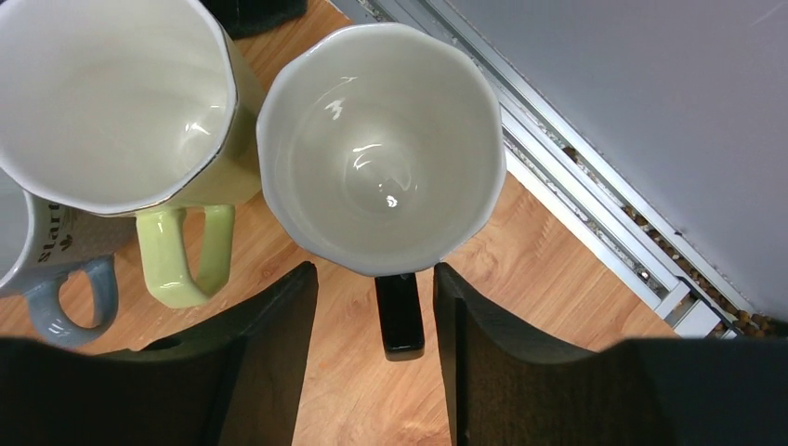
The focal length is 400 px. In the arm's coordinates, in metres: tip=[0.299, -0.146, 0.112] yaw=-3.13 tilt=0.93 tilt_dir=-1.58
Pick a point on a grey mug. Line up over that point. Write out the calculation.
Grey mug: pixel (57, 269)
Going straight down, the gripper lands at: (374, 273)
Gap right in the picture: about -0.137 m
Gap up in the picture: about 0.000 m
Picture right, in the arm's axes = (cos(yaw), sin(yaw)) = (cos(-3.13), sin(-3.13)) = (-1.000, -0.012)
Picture up, in the arm's axes = (-sin(yaw), cos(yaw)) = (0.012, -1.000)
Move = gap right * picture right + gap up * picture up = -0.137 * (-1.000, -0.012) + 0.000 * (0.012, -1.000) = (0.137, 0.002) m
Goal = tip + move = (0.299, -0.146) + (0.137, 0.002) = (0.436, -0.144) m
Length of the move = sqrt(0.137^2 + 0.002^2) = 0.137 m
Lined up already (within 0.02 m)? 0.137 >= 0.02, so no
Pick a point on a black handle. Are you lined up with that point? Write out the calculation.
Black handle: pixel (400, 316)
Going straight down, the gripper lands at: (374, 273)
Gap right in the picture: about 0.010 m
Gap up in the picture: about -0.015 m
Picture right, in the arm's axes = (cos(yaw), sin(yaw)) = (cos(-3.13), sin(-3.13)) = (-1.000, -0.012)
Picture up, in the arm's axes = (-sin(yaw), cos(yaw)) = (0.012, -1.000)
Move = gap right * picture right + gap up * picture up = 0.010 * (-1.000, -0.012) + (-0.015) * (0.012, -1.000) = (-0.010, 0.015) m
Goal = tip + move = (0.299, -0.146) + (-0.010, 0.015) = (0.289, -0.131) m
Length of the move = sqrt((-0.010)^2 + 0.015^2) = 0.018 m
Lined up (within 0.02 m)? 0.018 < 0.02, so yes
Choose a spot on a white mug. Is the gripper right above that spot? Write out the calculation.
White mug: pixel (381, 149)
Going straight down, the gripper lands at: (374, 273)
Gap right in the picture: about 0.002 m
Gap up in the picture: about 0.043 m
Picture right, in the arm's axes = (cos(yaw), sin(yaw)) = (cos(-3.13), sin(-3.13)) = (-1.000, -0.012)
Picture up, in the arm's axes = (-sin(yaw), cos(yaw)) = (0.012, -1.000)
Move = gap right * picture right + gap up * picture up = 0.002 * (-1.000, -0.012) + 0.043 * (0.012, -1.000) = (-0.001, -0.043) m
Goal = tip + move = (0.299, -0.146) + (-0.001, -0.043) = (0.298, -0.189) m
Length of the move = sqrt((-0.001)^2 + (-0.043)^2) = 0.043 m
Lined up (within 0.02 m)? 0.043 >= 0.02, so no
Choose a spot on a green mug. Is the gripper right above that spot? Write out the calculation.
Green mug: pixel (111, 93)
Going straight down, the gripper lands at: (374, 273)
Gap right in the picture: about -0.114 m
Gap up in the picture: about 0.075 m
Picture right, in the arm's axes = (cos(yaw), sin(yaw)) = (cos(-3.13), sin(-3.13)) = (-1.000, -0.012)
Picture up, in the arm's axes = (-sin(yaw), cos(yaw)) = (0.012, -1.000)
Move = gap right * picture right + gap up * picture up = -0.114 * (-1.000, -0.012) + 0.075 * (0.012, -1.000) = (0.115, -0.074) m
Goal = tip + move = (0.299, -0.146) + (0.115, -0.074) = (0.414, -0.220) m
Length of the move = sqrt(0.115^2 + (-0.074)^2) = 0.137 m
Lined up (within 0.02 m)? 0.137 >= 0.02, so no
